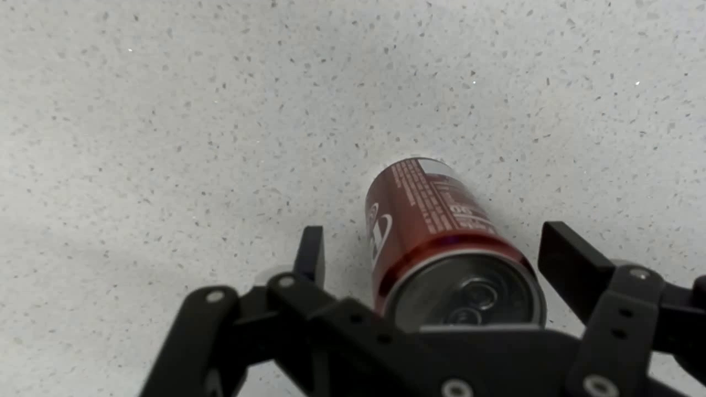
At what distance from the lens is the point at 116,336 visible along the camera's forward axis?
25.8 cm

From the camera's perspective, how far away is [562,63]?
20.4cm

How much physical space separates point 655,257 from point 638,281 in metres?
0.17

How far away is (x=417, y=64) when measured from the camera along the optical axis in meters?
0.20

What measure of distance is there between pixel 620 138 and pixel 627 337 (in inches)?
6.81

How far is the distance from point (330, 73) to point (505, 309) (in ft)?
0.45

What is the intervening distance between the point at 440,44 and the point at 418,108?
3.3 centimetres

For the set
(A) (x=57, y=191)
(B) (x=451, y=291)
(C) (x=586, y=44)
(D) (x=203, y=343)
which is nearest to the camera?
(D) (x=203, y=343)

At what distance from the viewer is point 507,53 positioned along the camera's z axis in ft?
0.66

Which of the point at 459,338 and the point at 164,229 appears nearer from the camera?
the point at 459,338

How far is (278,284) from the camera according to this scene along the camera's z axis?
0.11 metres

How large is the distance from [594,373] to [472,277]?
0.06 m

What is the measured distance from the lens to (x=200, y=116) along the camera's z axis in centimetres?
20.9

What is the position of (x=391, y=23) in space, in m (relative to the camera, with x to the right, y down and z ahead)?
(0.017, -0.083, 0.196)

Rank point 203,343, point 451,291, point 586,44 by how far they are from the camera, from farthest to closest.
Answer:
point 586,44
point 451,291
point 203,343

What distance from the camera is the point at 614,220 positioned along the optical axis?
9.28 inches

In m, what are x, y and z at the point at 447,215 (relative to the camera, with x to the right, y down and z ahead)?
(0.032, 0.008, 0.144)

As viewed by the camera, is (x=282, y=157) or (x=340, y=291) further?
(x=340, y=291)

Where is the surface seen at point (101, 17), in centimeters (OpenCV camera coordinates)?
(-12.2, -8.4, 19.2)

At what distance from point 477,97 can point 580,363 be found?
0.522ft

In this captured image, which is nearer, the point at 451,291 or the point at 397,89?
the point at 451,291

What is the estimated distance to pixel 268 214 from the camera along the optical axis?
23.0 cm

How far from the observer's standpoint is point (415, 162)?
0.20 metres
